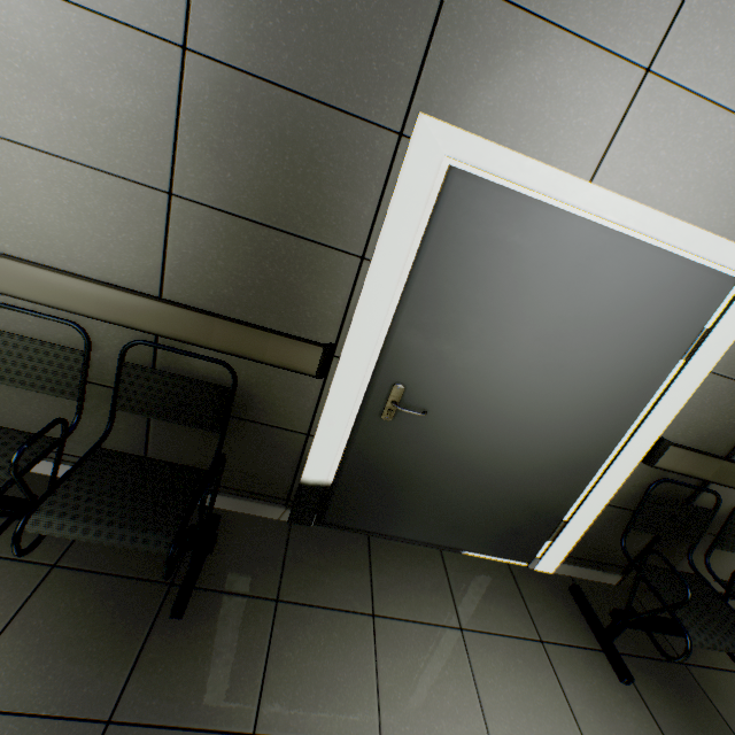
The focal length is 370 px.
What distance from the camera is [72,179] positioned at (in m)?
1.44

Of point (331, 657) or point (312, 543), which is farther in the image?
point (312, 543)

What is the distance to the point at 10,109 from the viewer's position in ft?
4.40

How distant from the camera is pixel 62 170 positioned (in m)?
1.43

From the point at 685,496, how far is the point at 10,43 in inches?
155

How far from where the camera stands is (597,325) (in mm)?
1797

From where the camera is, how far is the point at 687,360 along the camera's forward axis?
6.25 feet

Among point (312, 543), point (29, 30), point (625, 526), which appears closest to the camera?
point (29, 30)

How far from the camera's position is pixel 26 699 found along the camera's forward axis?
1258mm

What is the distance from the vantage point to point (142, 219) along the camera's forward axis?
59.7 inches

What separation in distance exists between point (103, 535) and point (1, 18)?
1825 millimetres

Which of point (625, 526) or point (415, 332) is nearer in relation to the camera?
point (415, 332)

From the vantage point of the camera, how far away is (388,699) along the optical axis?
1592 millimetres

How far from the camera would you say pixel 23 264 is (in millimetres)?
1521

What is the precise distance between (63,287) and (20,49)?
32.3 inches

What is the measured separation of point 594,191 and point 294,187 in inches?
48.8

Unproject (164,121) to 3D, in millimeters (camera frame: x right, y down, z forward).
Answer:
(-761, -924, 1379)

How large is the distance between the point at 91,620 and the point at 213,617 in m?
0.47

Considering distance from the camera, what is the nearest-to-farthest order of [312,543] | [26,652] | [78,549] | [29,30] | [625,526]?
[29,30], [26,652], [78,549], [312,543], [625,526]

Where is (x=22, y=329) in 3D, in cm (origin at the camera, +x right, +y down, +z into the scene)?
(-158, -18, 169)

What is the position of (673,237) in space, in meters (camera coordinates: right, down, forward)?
(1.35, -0.58, 1.62)

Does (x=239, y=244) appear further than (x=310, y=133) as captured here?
Yes

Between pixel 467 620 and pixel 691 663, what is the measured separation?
152cm
